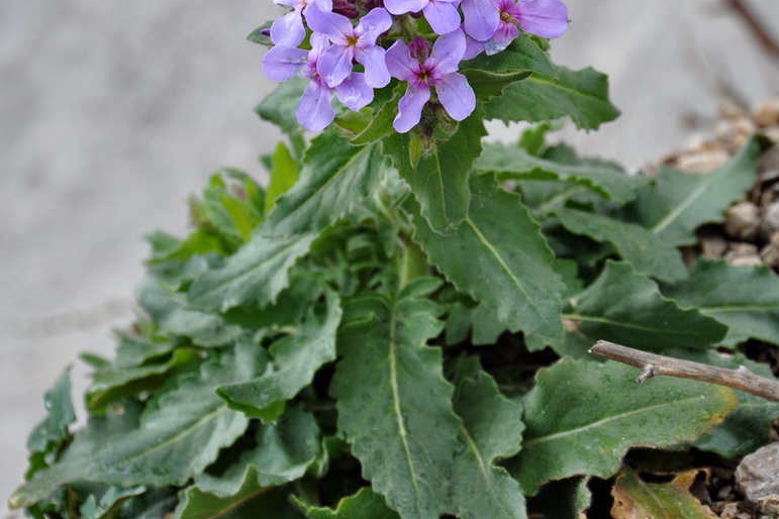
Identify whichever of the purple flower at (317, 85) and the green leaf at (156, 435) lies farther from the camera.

The green leaf.

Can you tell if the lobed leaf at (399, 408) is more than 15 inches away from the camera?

no

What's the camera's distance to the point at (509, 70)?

Depth: 10.0 inches.

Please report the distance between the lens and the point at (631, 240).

The point at (631, 240) sits about 12.3 inches away.

